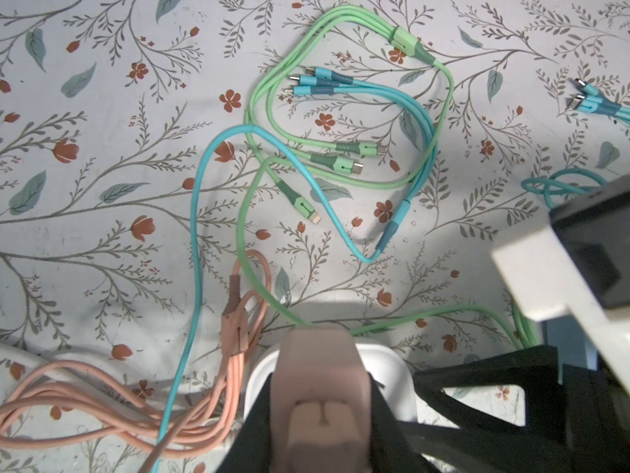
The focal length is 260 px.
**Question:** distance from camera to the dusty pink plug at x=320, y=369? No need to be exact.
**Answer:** approx. 8 centimetres

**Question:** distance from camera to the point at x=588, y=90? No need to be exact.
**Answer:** approx. 24 centimetres

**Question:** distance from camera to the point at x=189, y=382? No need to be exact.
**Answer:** approx. 17 centimetres

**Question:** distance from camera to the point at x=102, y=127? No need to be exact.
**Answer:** approx. 19 centimetres

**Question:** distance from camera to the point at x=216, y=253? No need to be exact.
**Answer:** approx. 18 centimetres

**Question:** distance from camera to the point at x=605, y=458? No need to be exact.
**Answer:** approx. 9 centimetres

